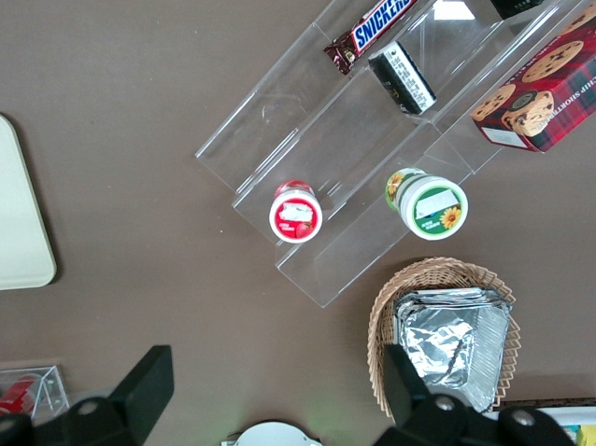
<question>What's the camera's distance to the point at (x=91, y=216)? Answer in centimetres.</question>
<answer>54.6 centimetres.</answer>
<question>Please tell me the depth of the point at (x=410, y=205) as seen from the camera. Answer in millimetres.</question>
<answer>310 millimetres.</answer>
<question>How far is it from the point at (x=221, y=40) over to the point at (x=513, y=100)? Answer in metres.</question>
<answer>0.361 metres.</answer>
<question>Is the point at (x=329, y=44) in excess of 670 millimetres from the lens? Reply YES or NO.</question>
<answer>NO.</answer>
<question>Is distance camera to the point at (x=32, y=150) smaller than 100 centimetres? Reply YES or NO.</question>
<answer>YES.</answer>
